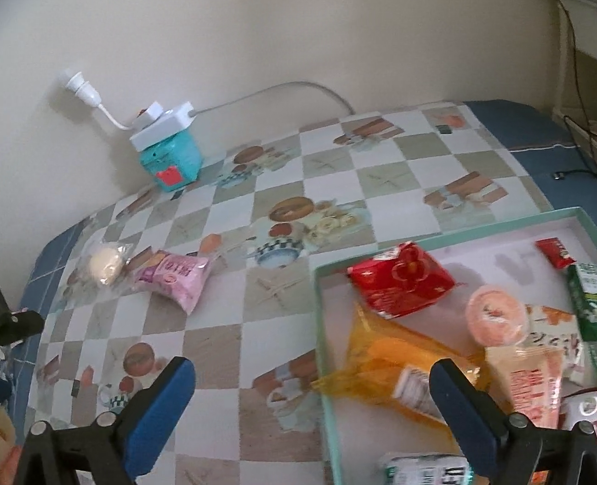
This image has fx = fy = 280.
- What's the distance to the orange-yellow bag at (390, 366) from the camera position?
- Depth: 14.1cm.
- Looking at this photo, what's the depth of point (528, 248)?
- 20.6cm.
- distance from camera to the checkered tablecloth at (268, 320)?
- 24.3cm from the camera.
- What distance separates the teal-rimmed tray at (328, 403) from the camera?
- I'd say 16.0cm.
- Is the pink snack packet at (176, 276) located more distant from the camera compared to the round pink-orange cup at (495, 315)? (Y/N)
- Y
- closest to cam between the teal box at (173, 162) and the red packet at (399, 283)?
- The closer one is the red packet.
